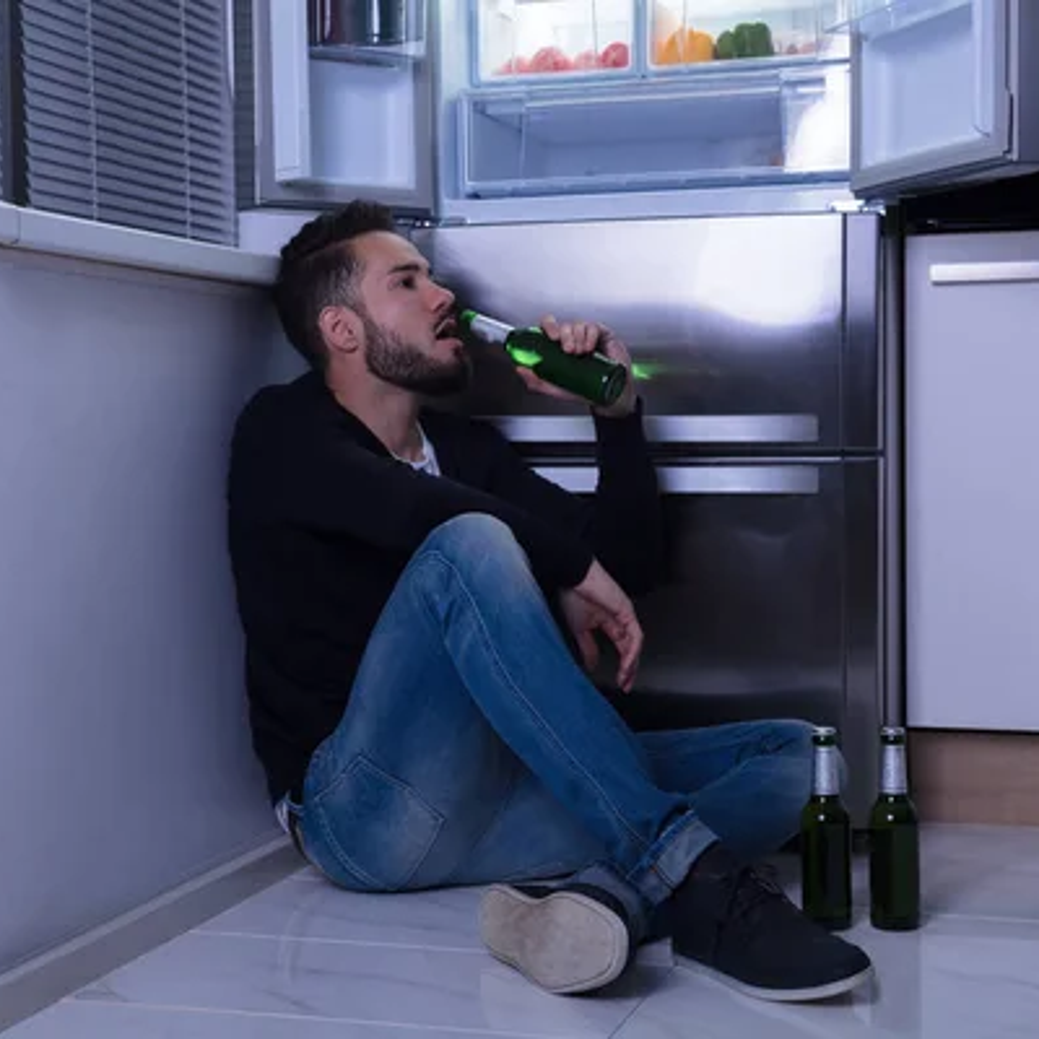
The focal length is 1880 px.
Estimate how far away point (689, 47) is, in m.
2.840
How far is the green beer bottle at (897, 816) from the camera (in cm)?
194.3
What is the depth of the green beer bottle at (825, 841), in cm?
195.9
